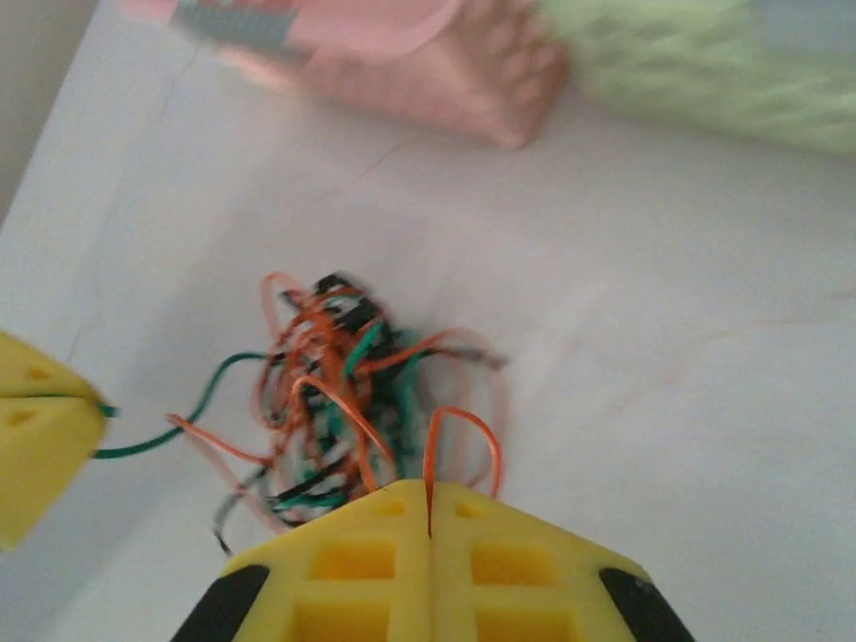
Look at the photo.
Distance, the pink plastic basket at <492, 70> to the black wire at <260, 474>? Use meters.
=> 0.195 meters
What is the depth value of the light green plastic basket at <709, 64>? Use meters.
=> 0.135 meters
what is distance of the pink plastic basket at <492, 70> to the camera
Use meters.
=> 0.168 meters
